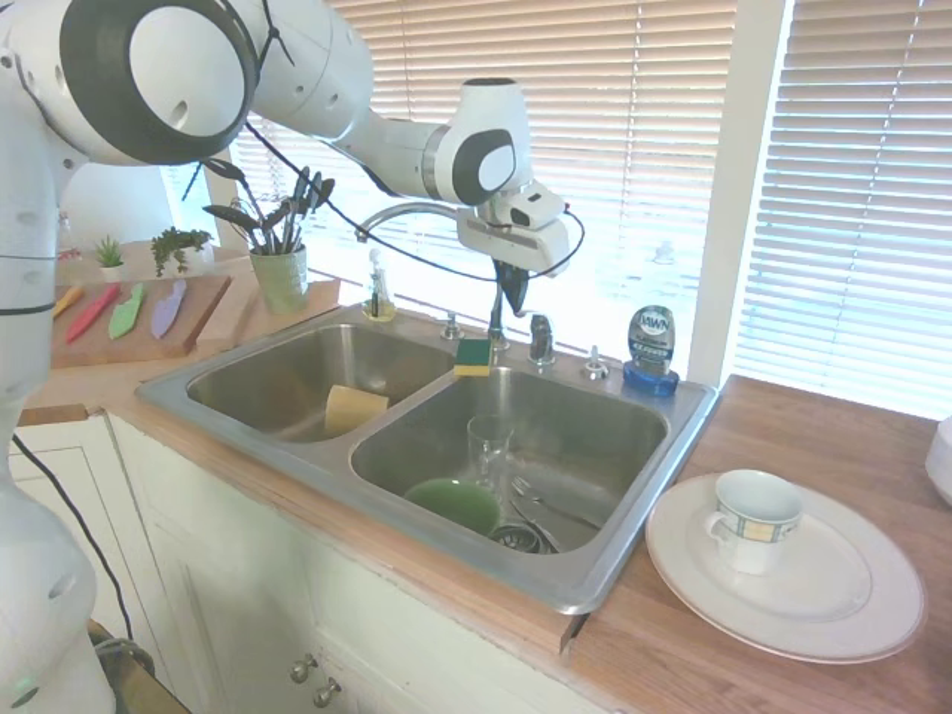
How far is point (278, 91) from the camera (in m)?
0.456
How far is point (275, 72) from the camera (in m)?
0.441
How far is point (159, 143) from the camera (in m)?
0.337
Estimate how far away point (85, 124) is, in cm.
34.3
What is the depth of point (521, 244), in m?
0.818
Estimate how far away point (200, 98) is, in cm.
33.6
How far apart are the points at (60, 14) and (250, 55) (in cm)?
10.1
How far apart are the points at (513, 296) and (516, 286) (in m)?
0.025
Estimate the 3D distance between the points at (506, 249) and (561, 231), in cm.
9.4
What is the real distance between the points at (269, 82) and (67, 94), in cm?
14.9
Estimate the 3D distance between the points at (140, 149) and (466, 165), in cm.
38.4
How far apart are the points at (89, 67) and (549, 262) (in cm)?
56.6
